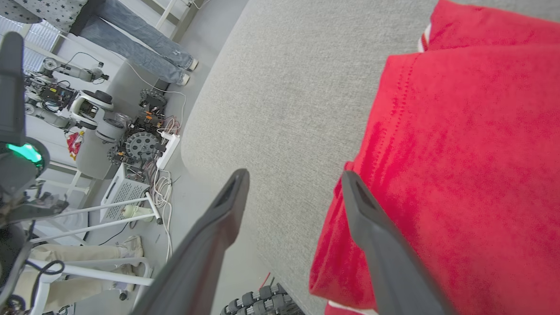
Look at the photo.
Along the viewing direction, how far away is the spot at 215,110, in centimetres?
About 37.5 centimetres
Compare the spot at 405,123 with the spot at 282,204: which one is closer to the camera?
The spot at 405,123
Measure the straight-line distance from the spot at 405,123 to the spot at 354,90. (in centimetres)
About 8.5 centimetres
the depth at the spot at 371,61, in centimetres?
About 18.4 centimetres
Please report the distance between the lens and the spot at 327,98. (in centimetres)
About 20.8 centimetres
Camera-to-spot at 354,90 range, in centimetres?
About 18.8 centimetres
